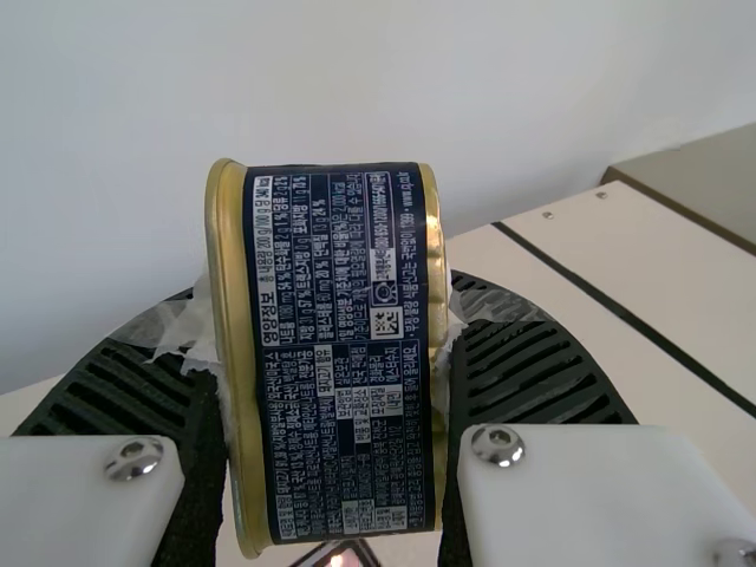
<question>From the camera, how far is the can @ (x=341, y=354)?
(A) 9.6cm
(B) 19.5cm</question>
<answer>(A)</answer>
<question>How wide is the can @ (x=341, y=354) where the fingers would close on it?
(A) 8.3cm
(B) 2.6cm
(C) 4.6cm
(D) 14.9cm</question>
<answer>(C)</answer>
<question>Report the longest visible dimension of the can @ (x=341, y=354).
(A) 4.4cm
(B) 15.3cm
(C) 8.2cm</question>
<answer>(C)</answer>
